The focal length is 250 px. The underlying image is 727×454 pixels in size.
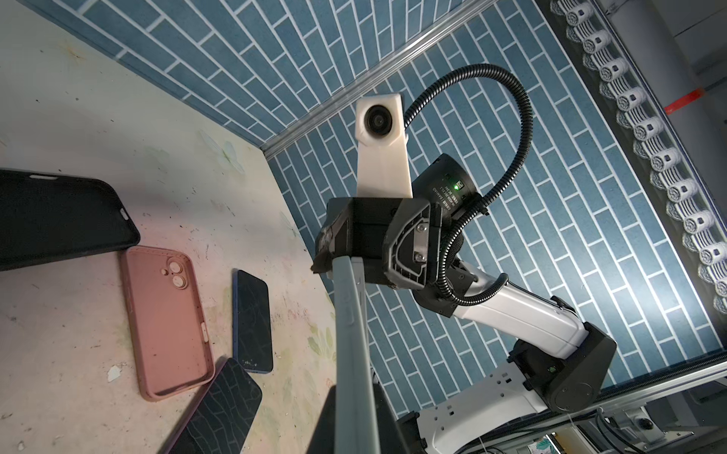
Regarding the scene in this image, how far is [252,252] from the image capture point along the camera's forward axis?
48.4 centimetres

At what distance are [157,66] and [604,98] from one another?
3.236 feet

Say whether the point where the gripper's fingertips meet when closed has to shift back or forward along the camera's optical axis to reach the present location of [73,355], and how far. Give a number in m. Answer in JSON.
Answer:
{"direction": "forward", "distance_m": 0.105}

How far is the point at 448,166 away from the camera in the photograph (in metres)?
0.251

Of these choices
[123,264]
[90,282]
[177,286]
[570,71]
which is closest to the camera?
[90,282]

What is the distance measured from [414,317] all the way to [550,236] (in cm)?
41.8

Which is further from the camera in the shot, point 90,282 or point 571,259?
point 571,259

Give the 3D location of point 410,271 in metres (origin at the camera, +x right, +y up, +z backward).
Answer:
(0.038, -0.015, -0.170)

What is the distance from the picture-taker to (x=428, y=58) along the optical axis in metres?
0.724

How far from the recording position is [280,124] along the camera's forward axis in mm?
762

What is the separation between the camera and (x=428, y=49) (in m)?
0.722

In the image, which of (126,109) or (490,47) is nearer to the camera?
(126,109)

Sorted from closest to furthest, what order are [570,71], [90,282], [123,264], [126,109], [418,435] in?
1. [90,282]
2. [123,264]
3. [126,109]
4. [418,435]
5. [570,71]

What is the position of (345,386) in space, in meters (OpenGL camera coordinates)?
(-0.002, -0.032, -0.064)

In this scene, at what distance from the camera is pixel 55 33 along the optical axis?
1.023ft

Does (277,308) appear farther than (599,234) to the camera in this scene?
No

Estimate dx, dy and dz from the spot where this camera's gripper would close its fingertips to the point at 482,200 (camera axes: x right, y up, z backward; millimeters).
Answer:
(124, 93, -150)

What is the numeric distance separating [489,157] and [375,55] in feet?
1.339

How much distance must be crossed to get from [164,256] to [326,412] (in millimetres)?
322

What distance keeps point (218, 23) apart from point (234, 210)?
298 millimetres

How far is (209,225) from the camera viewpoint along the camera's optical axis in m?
0.410

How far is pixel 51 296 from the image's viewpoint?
0.668ft

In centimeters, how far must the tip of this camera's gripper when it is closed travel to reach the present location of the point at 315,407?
42.4

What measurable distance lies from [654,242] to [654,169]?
0.166 meters

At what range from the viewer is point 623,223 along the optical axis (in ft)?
2.084

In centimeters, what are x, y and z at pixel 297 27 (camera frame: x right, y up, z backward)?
(-11.3, 41.4, -51.1)

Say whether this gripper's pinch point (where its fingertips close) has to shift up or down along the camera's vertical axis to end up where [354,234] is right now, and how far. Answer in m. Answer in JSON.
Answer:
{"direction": "up", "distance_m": 0.060}
